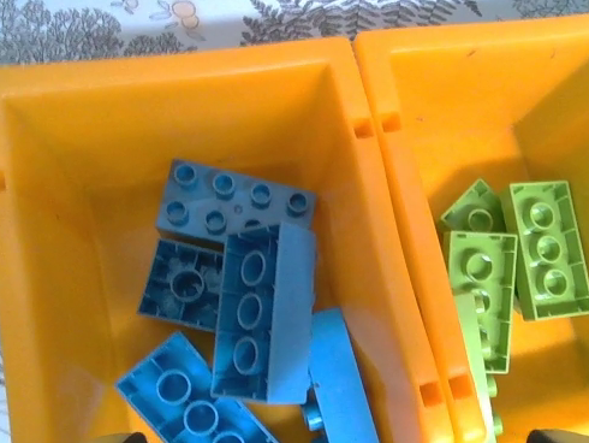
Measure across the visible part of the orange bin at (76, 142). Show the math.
True size ≈ 11.8 cm
Edge pixels: (1, 336), (408, 280)
Size in pixels = √((408 - 1)² + (336 - 280)²) = 411 px
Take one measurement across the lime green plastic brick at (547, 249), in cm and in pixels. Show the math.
True size ≈ 6.3 cm
Edge pixels: (536, 183), (558, 315)
Size in pixels = √((558 - 536)² + (315 - 183)²) = 134 px
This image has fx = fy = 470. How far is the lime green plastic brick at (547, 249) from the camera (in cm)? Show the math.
Depth = focal length × true size / size in pixels = 470 × 6.3 / 134 = 22.1 cm
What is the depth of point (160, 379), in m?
0.178
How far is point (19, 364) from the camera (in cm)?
12.5
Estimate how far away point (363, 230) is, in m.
0.159
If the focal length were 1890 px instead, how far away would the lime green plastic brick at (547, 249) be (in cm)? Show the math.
Depth = focal length × true size / size in pixels = 1890 × 6.3 / 134 = 88.9 cm
